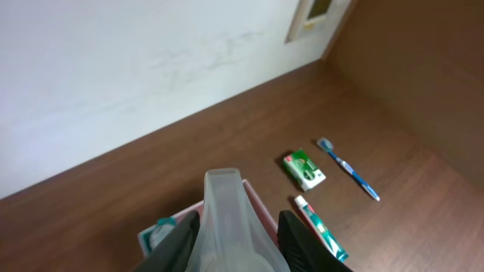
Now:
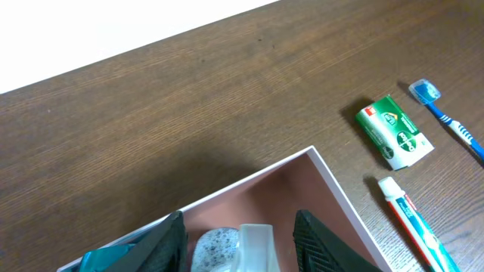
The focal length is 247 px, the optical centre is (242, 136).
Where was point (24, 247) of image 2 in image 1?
[106, 241]
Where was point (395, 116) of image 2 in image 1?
[303, 161]
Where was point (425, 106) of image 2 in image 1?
[327, 153]
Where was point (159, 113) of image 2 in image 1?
[171, 168]
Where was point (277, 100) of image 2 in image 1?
[237, 156]
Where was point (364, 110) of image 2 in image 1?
[285, 158]
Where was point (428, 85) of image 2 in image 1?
[325, 140]
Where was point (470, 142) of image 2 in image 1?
[352, 173]
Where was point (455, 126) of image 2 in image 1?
[343, 164]
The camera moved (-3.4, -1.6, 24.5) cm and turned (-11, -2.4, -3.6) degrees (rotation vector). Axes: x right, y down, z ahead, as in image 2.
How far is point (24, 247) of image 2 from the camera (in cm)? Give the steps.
Match in image 1: (106, 241)
Lens distortion: small
Corrected for the turn = (106, 241) rotated by (11, 2.4, 3.6) degrees = (122, 180)
Disparity in x = 122 − 24 = 98 px
Pixels from centre = 122 − 242 = -120 px
Depth = (focal length × move right − pixels from centre × move ahead) ÷ disparity = (247 × (-3.4) − (-120) × 24.5) ÷ 98 = (-839.8 − (-2940)) ÷ 98 = 2100.2 ÷ 98 = 21.4 cm
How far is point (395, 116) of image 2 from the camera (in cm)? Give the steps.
Match in image 1: (303, 161)
Lens distortion: small
Corrected for the turn = (303, 161) rotated by (11, 2.4, 3.6) degrees = (314, 118)
Disparity in x = 314 − 395 = -81 px
Pixels from centre = 314 − 242 = 72 px
Depth = (focal length × move right − pixels from centre × move ahead) ÷ disparity = (247 × (-3.4) − 72 × 24.5) ÷ (-81) = (-839.8 − 1764) ÷ (-81) = -2603.8 ÷ (-81) = 32.1 cm
